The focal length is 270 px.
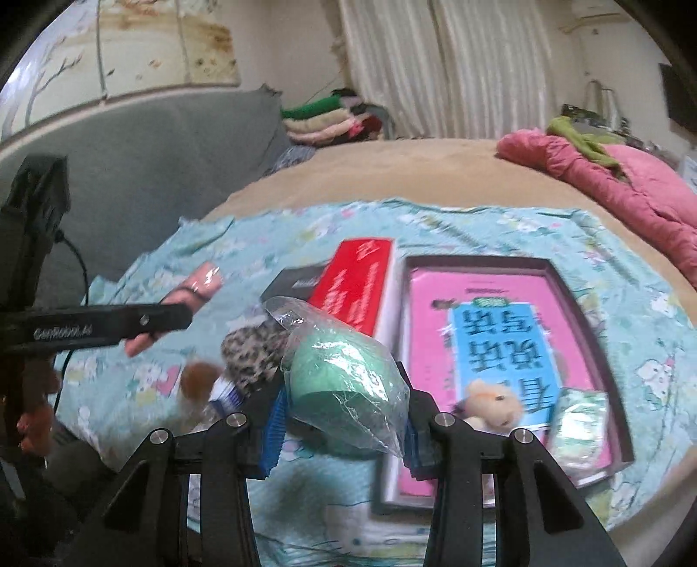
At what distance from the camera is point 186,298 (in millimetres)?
160

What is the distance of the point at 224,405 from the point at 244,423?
130 millimetres

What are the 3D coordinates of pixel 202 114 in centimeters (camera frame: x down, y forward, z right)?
(-84.0, 88.6, -64.5)

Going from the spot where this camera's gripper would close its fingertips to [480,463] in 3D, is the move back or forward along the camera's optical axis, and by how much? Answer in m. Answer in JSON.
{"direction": "back", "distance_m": 0.074}

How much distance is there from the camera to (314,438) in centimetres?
21.9

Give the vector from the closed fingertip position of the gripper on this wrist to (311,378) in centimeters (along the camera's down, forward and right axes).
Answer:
(-0.9, -3.9, -1.2)

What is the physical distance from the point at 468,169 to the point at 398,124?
197.7 centimetres

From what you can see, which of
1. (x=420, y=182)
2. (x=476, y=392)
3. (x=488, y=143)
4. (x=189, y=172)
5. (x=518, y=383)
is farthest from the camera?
(x=488, y=143)

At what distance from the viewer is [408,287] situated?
0.34 metres

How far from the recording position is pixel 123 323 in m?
0.10

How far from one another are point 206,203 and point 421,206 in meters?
0.82

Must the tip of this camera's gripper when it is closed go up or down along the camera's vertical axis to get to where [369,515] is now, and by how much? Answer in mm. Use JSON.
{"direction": "down", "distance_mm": 127}

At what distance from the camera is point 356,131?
1.66 meters

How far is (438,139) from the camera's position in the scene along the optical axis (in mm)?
1431

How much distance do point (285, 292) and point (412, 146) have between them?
1340 mm

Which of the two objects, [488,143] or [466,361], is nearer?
[466,361]

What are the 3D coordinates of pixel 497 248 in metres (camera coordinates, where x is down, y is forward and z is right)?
(-0.086, 0.404, 0.265)

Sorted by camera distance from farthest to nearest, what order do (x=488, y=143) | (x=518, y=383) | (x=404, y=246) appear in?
(x=488, y=143) → (x=404, y=246) → (x=518, y=383)

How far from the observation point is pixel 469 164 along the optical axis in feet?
2.80

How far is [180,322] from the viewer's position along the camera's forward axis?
152mm

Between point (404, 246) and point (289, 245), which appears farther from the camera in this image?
point (289, 245)

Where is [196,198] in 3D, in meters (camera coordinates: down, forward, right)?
(-0.385, 0.870, -0.566)

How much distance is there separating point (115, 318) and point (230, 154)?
126.7 cm

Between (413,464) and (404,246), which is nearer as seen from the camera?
(413,464)

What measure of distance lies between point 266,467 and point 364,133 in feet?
6.85

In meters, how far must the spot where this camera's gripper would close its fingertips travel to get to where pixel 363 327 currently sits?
0.07

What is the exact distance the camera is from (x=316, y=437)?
0.22 metres
